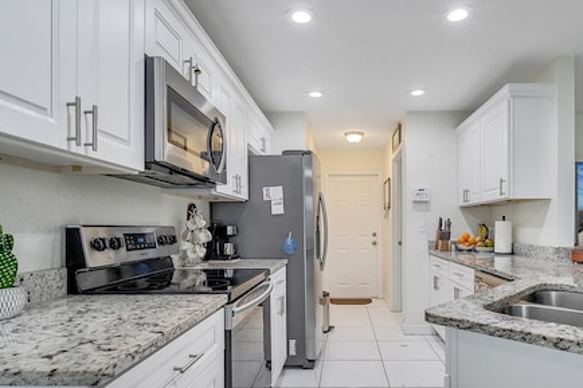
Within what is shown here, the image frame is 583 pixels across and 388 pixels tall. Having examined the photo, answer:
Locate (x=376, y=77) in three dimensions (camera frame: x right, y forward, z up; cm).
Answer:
(76, 305, 101)

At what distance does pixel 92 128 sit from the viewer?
1.22m

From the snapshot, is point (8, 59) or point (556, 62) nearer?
point (8, 59)

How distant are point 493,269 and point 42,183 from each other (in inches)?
93.9

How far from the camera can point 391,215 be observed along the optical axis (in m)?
4.69

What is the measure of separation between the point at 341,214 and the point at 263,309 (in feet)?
12.5

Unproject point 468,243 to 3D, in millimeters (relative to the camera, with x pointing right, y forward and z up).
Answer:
(1828, 3373, -516)

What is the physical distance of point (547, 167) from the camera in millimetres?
2588

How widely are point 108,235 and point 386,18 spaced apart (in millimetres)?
1955

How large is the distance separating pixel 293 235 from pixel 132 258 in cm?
131

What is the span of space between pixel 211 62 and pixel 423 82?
6.13ft

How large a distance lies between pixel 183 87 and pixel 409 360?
2.68 metres

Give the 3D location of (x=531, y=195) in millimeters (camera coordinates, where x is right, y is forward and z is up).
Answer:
(1943, 2594, -11)

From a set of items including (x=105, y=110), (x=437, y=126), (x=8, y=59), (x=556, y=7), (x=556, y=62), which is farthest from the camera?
(x=437, y=126)

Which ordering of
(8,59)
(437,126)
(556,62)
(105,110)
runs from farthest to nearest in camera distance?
(437,126) > (556,62) > (105,110) > (8,59)

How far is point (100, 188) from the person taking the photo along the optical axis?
5.84 ft

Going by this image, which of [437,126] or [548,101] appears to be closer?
[548,101]

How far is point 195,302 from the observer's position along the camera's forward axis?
130 cm

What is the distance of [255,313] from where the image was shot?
1.81 m

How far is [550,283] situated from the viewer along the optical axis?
1.39 metres

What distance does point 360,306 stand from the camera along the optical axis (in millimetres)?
4933

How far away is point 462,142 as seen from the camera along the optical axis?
364cm

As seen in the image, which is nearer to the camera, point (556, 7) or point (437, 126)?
point (556, 7)
